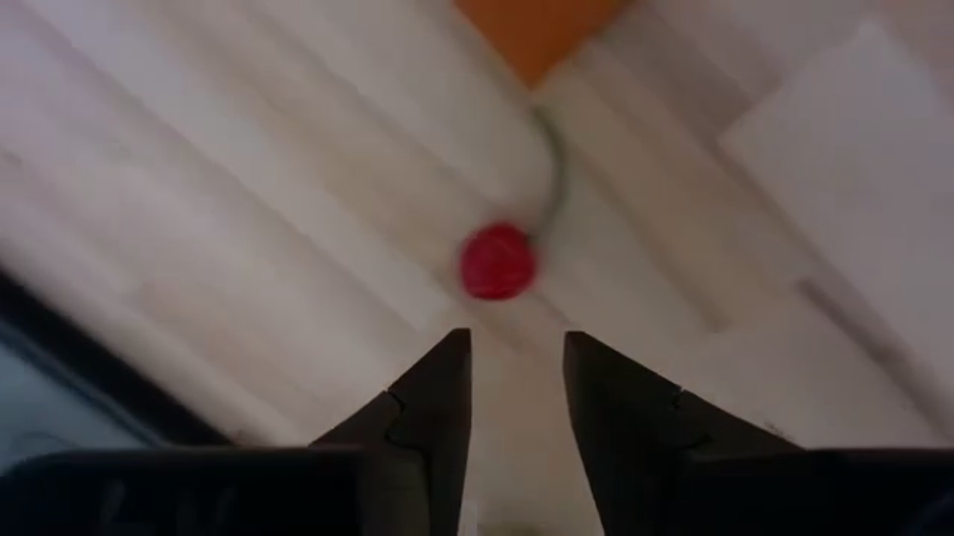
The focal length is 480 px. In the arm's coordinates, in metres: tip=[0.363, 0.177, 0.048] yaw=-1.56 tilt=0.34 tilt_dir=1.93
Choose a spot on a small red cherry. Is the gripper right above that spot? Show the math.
Small red cherry: at (498, 258)
Going straight down, the gripper lands at: (567, 255)
Offset right in the picture ≈ -0.018 m
Offset up in the picture ≈ 0.005 m
Picture right, in the arm's axes = (cos(yaw), sin(yaw)) = (cos(-1.56), sin(-1.56)) = (0.011, -1.000)
Picture up, in the arm's axes = (-sin(yaw), cos(yaw)) = (1.000, 0.011)
Move = offset right × picture right + offset up × picture up = -0.018 × (0.011, -1.000) + 0.005 × (1.000, 0.011) = (0.005, 0.018) m
Goal = tip + move = (0.363, 0.177) + (0.005, 0.018) = (0.368, 0.195) m
Length of the move = √(0.005² + 0.018²) = 0.019 m
Lined up (within 0.02 m)? 0.019 < 0.02, so yes
